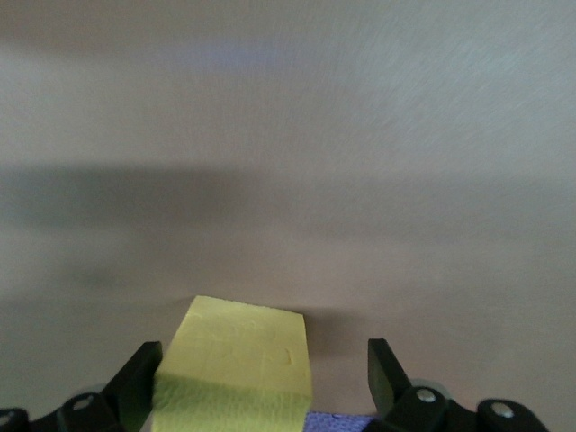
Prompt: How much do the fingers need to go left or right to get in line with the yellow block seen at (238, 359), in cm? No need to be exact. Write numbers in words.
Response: One centimetre left

